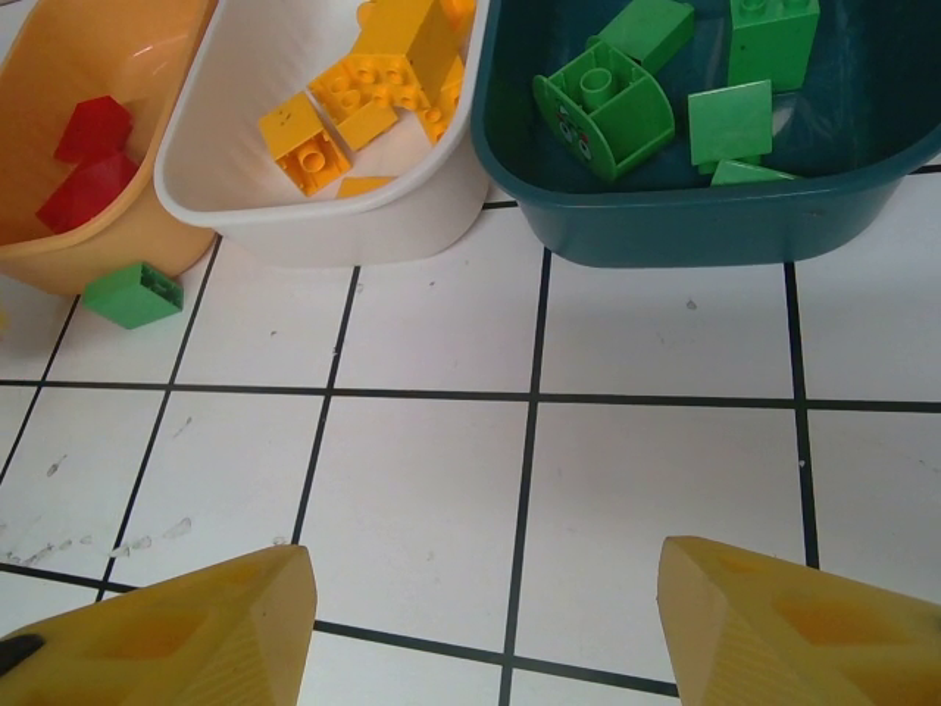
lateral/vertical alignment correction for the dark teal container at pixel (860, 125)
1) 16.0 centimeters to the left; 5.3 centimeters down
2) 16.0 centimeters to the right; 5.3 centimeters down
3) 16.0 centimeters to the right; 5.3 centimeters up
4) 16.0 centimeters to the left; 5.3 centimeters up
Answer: 3
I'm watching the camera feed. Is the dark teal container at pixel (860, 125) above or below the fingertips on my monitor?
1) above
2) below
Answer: 1
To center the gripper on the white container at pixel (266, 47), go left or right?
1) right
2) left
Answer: 2
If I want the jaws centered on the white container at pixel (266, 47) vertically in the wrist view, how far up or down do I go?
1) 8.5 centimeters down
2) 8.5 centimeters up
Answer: 2
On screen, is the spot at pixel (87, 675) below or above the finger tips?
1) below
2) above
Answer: 1
